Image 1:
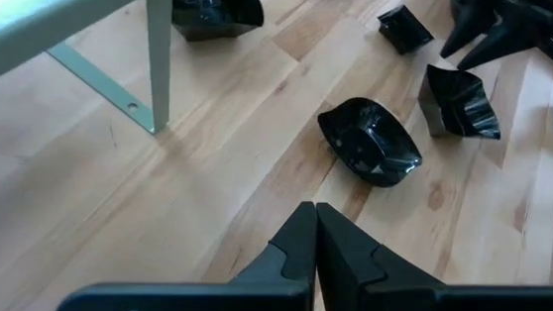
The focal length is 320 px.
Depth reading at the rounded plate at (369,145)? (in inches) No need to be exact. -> 12 inches.
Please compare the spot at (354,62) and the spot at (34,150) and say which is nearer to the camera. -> The spot at (34,150).
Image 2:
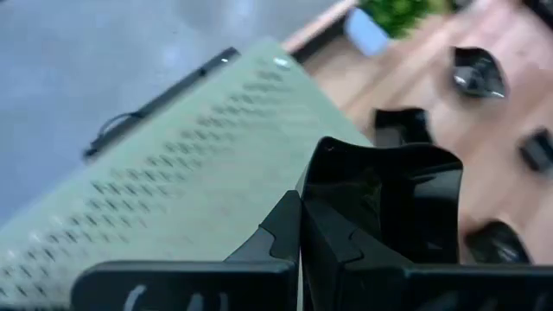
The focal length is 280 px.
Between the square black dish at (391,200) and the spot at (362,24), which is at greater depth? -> The spot at (362,24).
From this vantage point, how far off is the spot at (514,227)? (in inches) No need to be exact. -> 16 inches.
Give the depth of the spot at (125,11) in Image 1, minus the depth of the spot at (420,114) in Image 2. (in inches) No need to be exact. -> -4 inches.
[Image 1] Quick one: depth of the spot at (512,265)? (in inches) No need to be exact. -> 12 inches.
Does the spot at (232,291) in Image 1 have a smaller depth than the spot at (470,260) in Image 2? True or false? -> True.
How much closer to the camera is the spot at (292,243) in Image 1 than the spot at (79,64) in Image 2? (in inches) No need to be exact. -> 45 inches.
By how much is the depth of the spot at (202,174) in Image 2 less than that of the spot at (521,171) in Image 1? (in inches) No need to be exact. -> 7 inches.
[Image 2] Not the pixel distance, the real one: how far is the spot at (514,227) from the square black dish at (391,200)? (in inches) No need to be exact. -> 16 inches.
